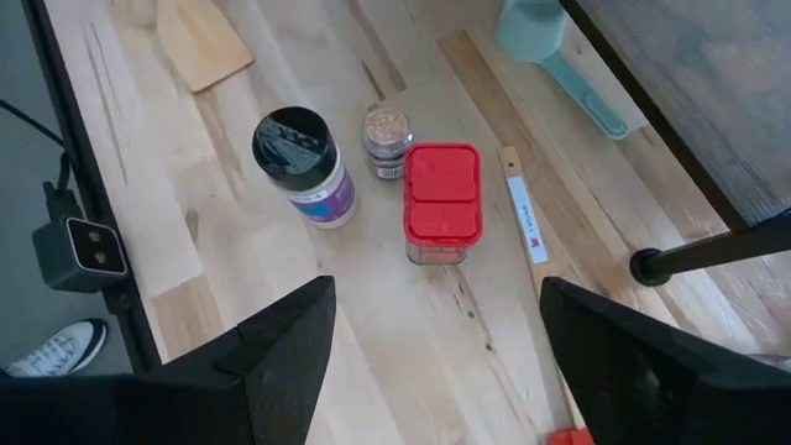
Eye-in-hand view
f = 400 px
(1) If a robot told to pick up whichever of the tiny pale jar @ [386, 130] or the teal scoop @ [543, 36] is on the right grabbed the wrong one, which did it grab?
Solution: the tiny pale jar
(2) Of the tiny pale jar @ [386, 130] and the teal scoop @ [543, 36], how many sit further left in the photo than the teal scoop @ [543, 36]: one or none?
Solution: one
